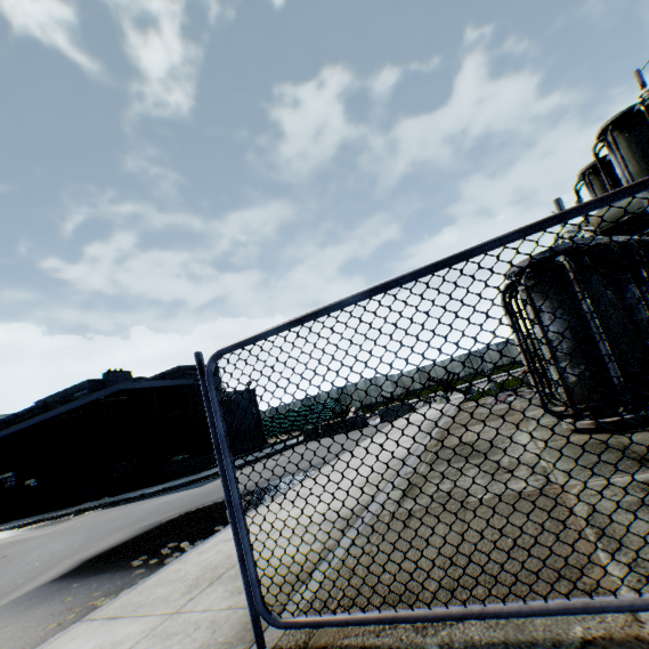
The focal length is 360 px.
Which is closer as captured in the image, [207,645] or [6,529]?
[207,645]

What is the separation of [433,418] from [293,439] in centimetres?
1467

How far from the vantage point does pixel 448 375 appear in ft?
70.4

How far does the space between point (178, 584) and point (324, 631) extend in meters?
2.61

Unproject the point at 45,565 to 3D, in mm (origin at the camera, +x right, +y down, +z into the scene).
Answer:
(-6582, 5733, 8639)

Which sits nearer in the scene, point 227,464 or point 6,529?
point 227,464

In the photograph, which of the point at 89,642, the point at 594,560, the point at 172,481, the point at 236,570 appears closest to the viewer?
the point at 594,560

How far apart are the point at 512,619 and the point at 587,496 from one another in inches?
76.2

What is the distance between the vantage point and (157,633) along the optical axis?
3.20 m

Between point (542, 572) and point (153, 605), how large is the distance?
12.7ft

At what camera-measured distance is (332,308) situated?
2522 millimetres

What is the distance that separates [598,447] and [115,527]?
42.1 feet

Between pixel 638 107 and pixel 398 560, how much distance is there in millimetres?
11605

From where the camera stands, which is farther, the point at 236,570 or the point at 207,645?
the point at 236,570

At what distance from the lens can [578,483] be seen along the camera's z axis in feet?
12.3

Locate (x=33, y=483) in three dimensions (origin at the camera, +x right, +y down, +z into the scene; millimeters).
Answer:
(-19903, 11026, 25382)

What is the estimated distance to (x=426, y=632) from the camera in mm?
2179

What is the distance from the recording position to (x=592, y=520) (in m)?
2.90

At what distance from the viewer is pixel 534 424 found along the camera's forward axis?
733 centimetres

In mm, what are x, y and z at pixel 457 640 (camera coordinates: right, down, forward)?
(785, 1860, 2030)

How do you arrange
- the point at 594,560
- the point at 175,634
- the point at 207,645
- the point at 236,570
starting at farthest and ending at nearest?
1. the point at 236,570
2. the point at 175,634
3. the point at 207,645
4. the point at 594,560

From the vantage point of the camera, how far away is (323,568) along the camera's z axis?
3.52 meters

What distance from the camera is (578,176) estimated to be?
477 inches
